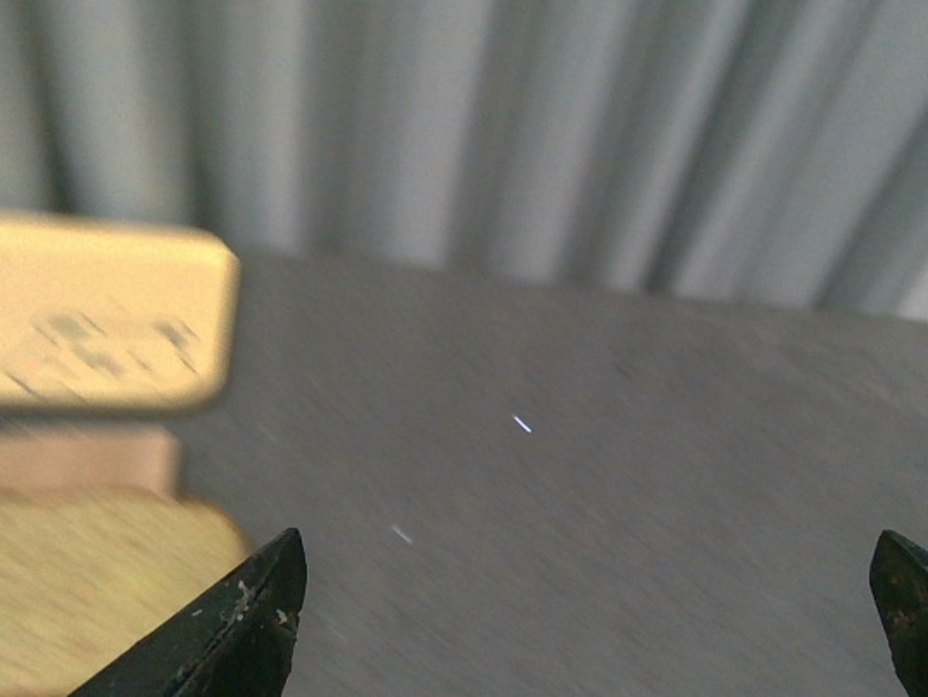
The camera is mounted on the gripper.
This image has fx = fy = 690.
Guess how far the slice at column 73, row 577 is from the lens.
(A) 54.6 cm (B) 30.2 cm
Answer: (B) 30.2 cm
In the gripper's own coordinates, how far up or down is the slice at column 73, row 577 from its approach axis?
(A) 15.3 cm up (B) 15.3 cm down
Answer: (B) 15.3 cm down
Lateral offset direction of the slice at column 73, row 577 relative to the TCP: left or right?
(A) left (B) right
Answer: (A) left
